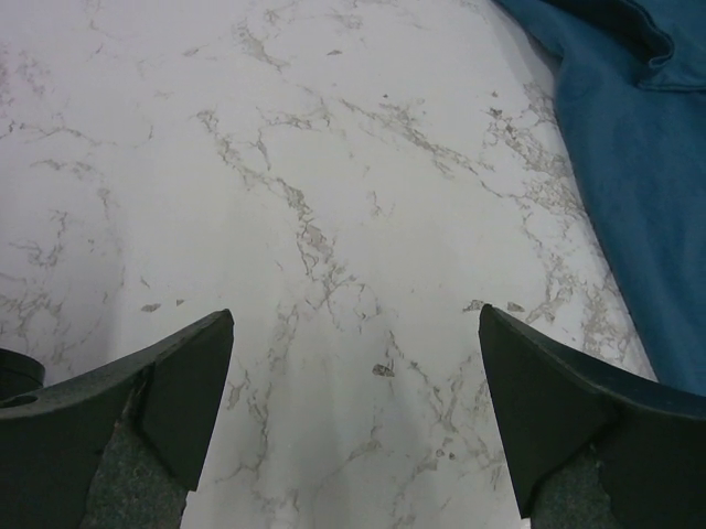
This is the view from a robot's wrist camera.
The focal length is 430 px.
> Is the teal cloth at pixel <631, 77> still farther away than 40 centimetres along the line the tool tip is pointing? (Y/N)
N
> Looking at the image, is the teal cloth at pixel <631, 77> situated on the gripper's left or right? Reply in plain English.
Looks like right.
